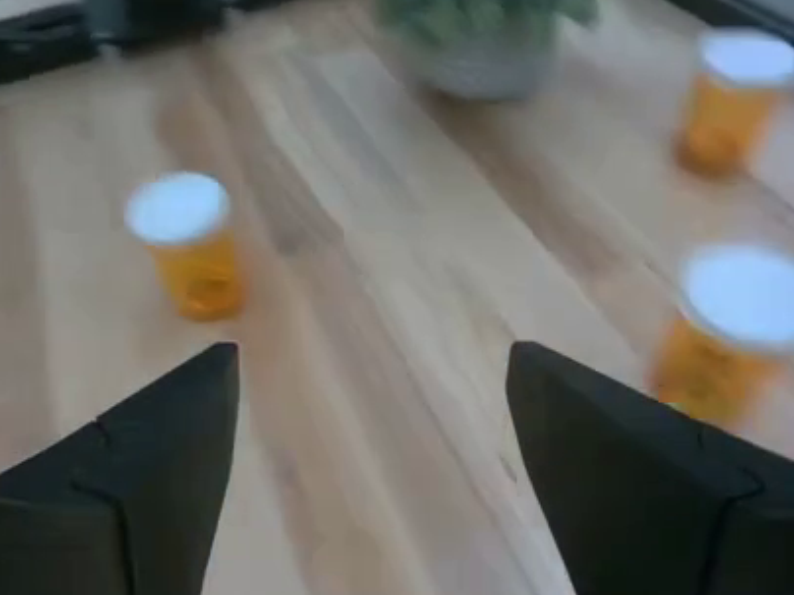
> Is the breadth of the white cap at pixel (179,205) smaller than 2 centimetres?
No
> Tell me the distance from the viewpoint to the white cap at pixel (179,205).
0.296 metres
